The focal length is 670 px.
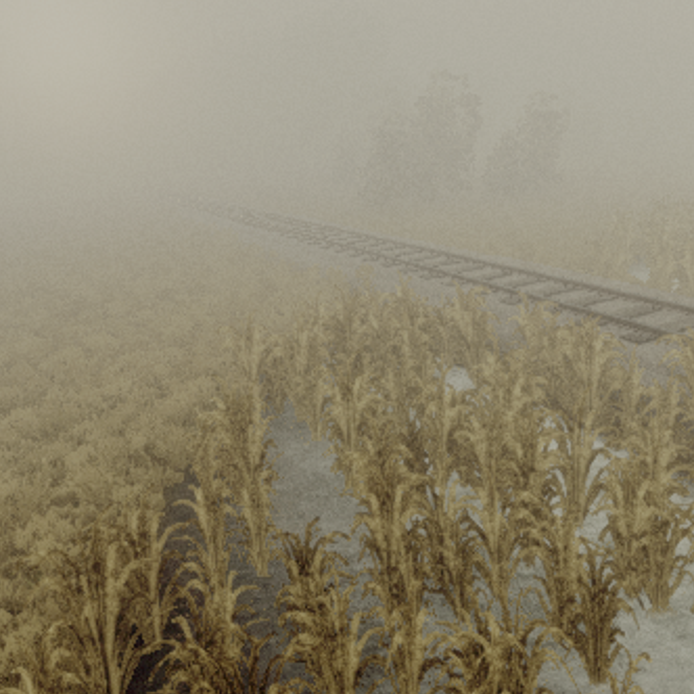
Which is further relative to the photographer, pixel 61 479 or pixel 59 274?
pixel 59 274

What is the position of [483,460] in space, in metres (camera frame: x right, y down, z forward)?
(1.79, 1.43, 9.04)

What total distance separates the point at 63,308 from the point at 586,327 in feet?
52.7

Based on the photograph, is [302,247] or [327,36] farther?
[327,36]

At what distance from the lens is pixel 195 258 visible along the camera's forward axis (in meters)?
27.2

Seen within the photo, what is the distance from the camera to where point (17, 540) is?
840cm

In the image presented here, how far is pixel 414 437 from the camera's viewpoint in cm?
907

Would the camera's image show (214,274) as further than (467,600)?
Yes

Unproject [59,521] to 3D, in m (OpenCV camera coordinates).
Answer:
(-3.80, 2.23, 9.12)

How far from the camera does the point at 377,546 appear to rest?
7162 millimetres

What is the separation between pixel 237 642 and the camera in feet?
22.5

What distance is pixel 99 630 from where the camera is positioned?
6267mm

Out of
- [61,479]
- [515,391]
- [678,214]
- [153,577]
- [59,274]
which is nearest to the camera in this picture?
[153,577]

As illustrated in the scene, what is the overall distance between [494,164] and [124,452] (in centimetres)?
2989

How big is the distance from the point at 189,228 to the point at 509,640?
32719mm

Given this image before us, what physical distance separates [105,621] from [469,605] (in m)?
3.54

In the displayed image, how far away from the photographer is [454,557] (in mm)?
7107

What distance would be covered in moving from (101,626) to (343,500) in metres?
4.15

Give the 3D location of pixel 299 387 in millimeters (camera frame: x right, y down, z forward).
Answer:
(-784, 600, 11240)

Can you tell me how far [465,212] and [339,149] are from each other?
2225 centimetres

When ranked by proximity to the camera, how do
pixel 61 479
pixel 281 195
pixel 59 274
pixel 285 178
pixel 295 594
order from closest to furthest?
pixel 295 594 < pixel 61 479 < pixel 59 274 < pixel 281 195 < pixel 285 178
